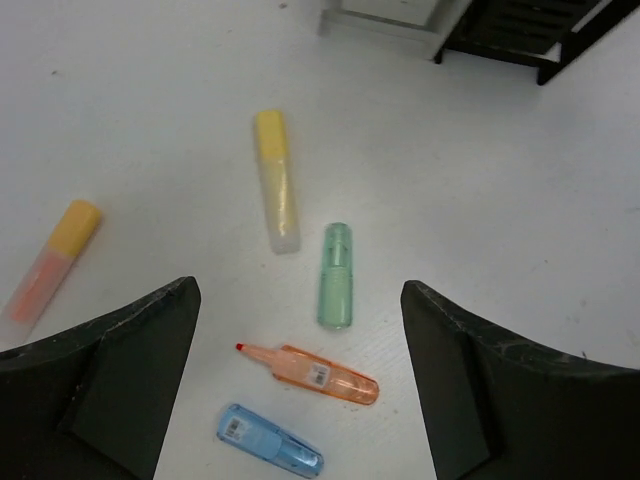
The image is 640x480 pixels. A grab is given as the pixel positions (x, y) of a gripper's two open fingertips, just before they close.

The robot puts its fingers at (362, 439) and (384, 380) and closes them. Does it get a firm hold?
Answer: No

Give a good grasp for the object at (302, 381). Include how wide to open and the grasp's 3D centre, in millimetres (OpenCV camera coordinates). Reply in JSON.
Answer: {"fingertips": [[296, 399], [317, 340]], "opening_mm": 48, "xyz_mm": [-4, 100, 311]}

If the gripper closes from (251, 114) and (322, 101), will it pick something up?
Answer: No

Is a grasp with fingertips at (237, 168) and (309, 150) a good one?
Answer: Yes

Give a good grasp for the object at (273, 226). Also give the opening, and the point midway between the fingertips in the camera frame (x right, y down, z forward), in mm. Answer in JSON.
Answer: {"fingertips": [[242, 171], [309, 162]], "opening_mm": 57, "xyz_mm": [-31, -65, 332]}

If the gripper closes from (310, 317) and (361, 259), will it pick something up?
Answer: No

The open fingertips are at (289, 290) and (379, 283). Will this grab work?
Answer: Yes

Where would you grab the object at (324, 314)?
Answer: [[307, 273], [363, 276]]

